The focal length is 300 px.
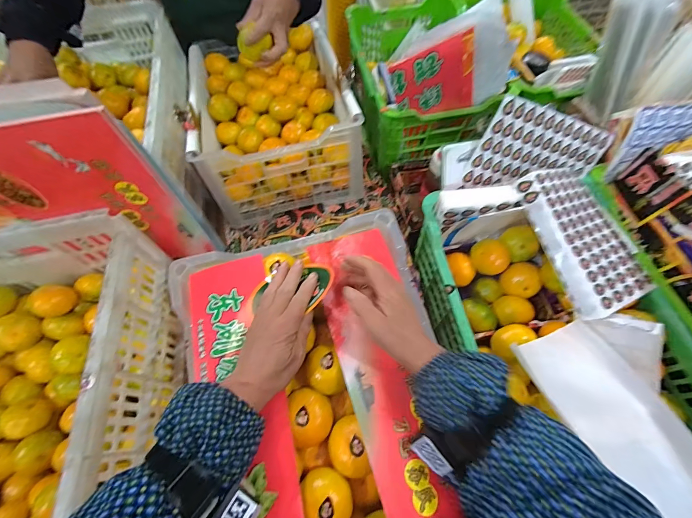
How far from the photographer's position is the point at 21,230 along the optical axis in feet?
1.600

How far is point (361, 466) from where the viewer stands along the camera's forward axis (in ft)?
1.194

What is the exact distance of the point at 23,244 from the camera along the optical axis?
50.1 cm

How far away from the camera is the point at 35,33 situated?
652 millimetres

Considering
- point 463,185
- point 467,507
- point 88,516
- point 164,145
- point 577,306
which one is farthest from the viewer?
point 164,145

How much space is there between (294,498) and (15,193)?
55.1cm

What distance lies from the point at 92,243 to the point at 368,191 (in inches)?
23.39

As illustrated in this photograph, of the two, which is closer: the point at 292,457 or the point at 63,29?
the point at 292,457

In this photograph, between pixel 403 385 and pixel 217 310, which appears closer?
pixel 403 385

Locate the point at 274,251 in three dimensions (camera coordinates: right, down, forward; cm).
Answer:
(-11.3, -1.3, 47.6)

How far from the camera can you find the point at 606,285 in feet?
1.427

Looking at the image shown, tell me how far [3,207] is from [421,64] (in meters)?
0.723

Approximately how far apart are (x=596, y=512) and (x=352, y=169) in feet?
2.124

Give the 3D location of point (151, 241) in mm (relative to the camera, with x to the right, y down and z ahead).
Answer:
(-350, -31, 544)

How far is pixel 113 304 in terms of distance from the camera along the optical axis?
1.345ft

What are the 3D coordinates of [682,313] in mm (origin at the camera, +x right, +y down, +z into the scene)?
(489, 79, 439)

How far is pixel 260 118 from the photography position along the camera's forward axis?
0.772m

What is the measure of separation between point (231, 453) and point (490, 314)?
1.406 feet

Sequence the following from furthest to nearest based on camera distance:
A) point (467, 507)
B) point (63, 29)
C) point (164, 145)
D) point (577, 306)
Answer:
1. point (63, 29)
2. point (164, 145)
3. point (577, 306)
4. point (467, 507)

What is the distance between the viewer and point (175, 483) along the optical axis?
0.890 ft

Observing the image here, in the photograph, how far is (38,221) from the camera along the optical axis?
0.473m

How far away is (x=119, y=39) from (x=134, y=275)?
0.806 meters

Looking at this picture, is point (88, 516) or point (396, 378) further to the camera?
point (396, 378)
